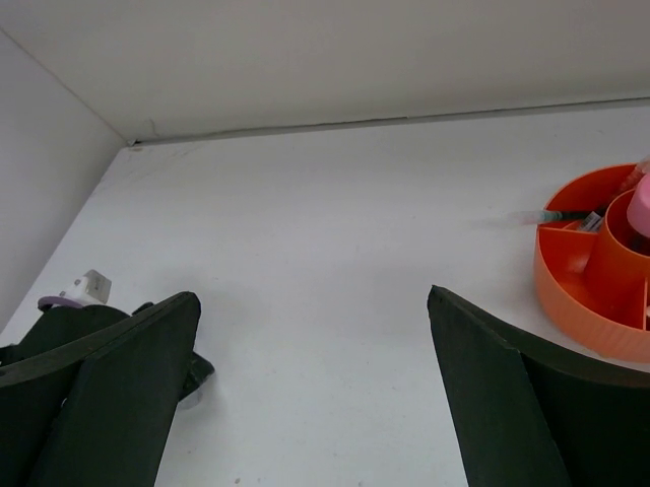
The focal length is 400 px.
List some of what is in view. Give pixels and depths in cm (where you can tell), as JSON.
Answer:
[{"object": "pink-capped tube", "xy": [640, 208]}, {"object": "round orange tub", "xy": [593, 274], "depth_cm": 31.6}, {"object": "thin pen", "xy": [570, 215], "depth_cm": 33.2}]

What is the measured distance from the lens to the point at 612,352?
0.315 m

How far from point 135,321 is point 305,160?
0.526m

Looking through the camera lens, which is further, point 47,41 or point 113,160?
point 113,160

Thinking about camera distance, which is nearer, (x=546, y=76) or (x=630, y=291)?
(x=630, y=291)

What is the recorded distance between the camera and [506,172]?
47.6 cm

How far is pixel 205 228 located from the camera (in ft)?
2.005

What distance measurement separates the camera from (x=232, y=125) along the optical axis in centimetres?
73.4

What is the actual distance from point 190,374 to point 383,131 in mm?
414

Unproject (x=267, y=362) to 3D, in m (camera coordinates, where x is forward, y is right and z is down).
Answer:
(0.457, -0.068, 0.133)

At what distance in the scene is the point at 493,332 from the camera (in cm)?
9.8

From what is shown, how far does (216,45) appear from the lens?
0.582m

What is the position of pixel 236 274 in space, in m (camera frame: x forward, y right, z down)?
(0.543, -0.123, 0.038)

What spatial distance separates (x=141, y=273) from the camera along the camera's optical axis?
610 millimetres

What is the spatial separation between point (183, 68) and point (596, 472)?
71.6cm

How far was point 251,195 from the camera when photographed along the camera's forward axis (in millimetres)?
616

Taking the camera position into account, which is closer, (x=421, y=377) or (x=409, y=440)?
(x=409, y=440)
